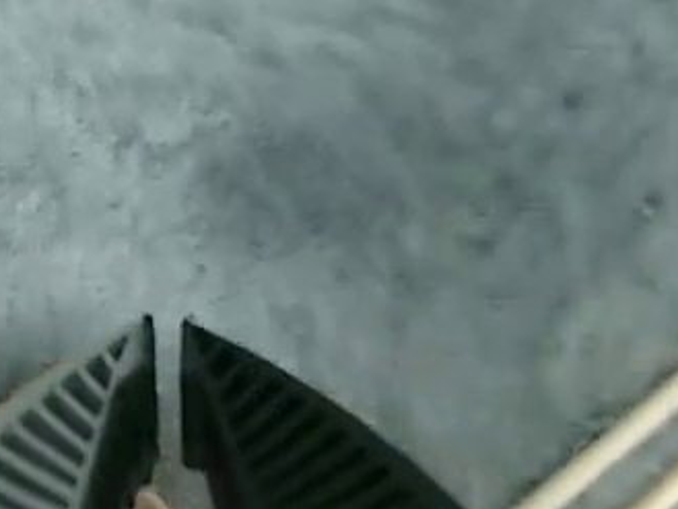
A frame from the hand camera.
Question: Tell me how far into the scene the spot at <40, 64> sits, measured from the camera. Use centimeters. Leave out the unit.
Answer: 14.2

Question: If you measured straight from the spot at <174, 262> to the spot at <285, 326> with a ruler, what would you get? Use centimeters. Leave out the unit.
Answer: 2.4

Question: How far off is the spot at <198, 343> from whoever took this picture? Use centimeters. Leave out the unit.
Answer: 11.6

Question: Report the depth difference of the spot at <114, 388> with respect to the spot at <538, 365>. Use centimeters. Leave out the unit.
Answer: -8.1

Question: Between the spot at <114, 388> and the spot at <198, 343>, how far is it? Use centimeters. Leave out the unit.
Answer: 1.3

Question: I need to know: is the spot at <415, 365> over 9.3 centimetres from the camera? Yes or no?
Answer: Yes

